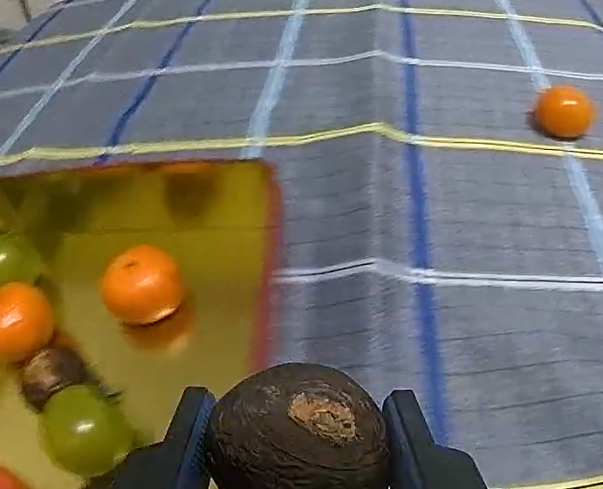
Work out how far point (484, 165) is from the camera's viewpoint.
around 30.8 cm

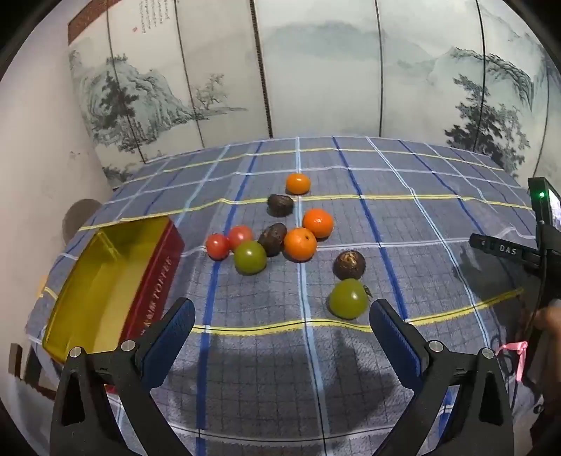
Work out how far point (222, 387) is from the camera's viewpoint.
around 15.3 cm

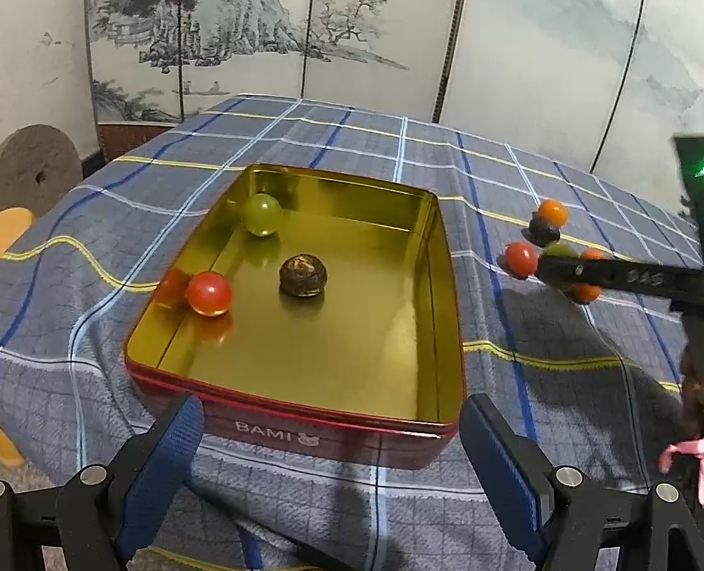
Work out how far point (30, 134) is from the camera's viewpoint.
around 100.4 cm

